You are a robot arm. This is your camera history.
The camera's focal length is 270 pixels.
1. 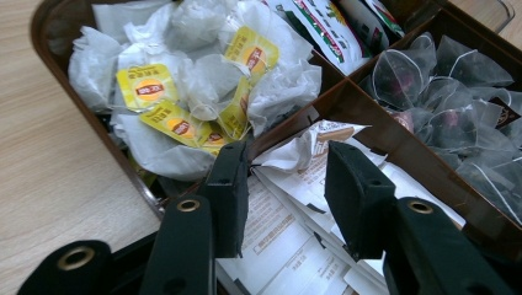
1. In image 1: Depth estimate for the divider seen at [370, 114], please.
161mm
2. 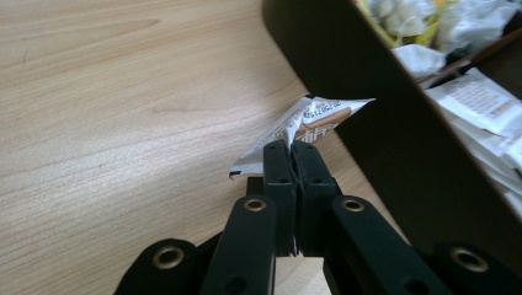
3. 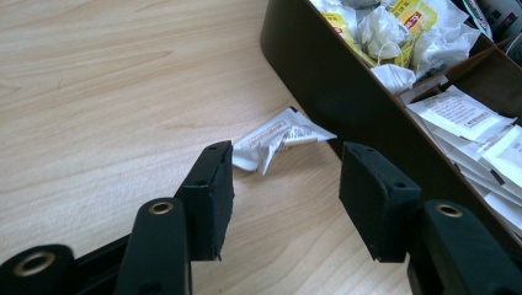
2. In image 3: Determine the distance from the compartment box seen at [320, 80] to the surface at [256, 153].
62mm
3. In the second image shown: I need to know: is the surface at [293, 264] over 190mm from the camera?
no
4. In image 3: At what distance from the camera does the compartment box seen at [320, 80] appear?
164mm
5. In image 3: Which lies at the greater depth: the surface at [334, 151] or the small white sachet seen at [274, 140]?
the surface at [334, 151]
